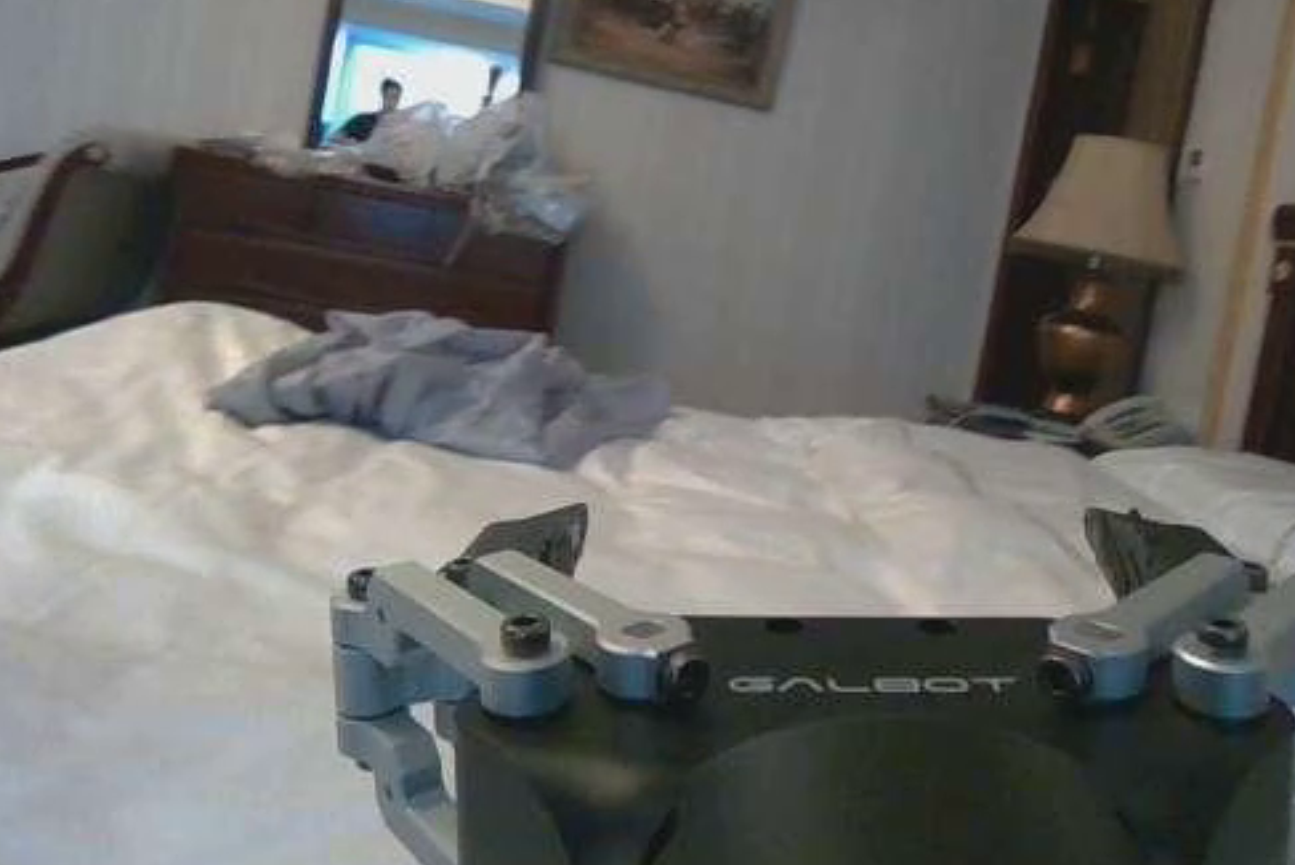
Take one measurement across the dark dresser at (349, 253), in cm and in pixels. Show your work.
Physical span ≈ 113.0 cm
Opposite edges: (175, 224), (558, 289)
Span in pixels = √((558 - 175)² + (289 - 224)²) = 388 px
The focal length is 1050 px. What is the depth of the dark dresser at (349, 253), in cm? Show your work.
Depth = focal length · physical span / span in pixels = 1050 · 113.0 / 388 = 305.8 cm
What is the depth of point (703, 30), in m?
3.75
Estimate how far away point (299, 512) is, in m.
0.87
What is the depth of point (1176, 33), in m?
2.88
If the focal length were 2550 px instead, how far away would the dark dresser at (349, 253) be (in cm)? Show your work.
Depth = focal length · physical span / span in pixels = 2550 · 113.0 / 388 = 742.7 cm
